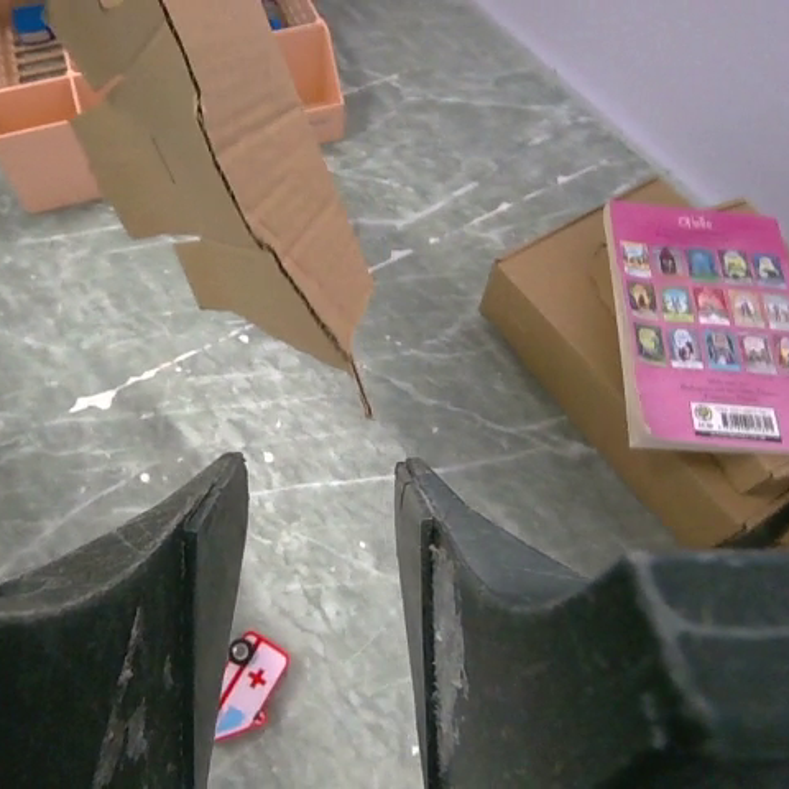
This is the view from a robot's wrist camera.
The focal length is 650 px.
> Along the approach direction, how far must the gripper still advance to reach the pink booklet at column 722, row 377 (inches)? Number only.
7.5
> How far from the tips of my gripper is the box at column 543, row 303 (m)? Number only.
0.386
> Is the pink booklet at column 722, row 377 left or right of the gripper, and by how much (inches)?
right: 9.7
